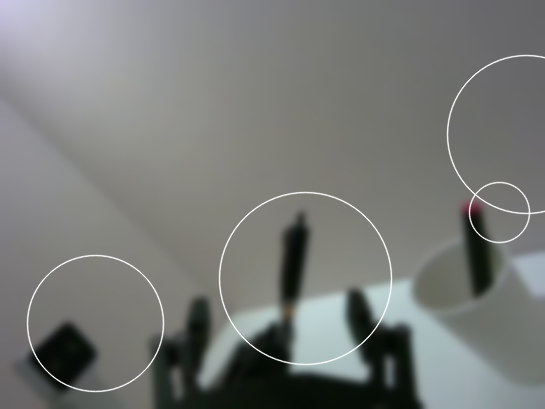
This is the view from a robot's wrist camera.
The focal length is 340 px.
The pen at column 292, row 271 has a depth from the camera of 189 millimeters.
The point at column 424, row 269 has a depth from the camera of 329 millimeters.
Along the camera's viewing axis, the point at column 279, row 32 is 355 millimeters out.
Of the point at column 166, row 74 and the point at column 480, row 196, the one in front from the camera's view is the point at column 480, row 196.
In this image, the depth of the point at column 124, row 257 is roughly 799 millimeters.
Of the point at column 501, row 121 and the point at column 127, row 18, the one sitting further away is the point at column 127, row 18.
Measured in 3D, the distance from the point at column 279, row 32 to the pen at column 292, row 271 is 277 millimeters.
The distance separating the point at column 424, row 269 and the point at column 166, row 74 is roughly 421 millimeters.
